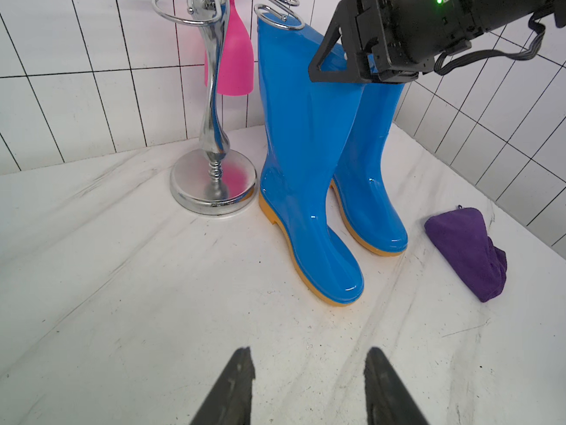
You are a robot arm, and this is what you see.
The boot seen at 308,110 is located 280 mm from the end effector's fingertips.
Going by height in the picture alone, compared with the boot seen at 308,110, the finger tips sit lower.
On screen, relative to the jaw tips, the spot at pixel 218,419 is lower.
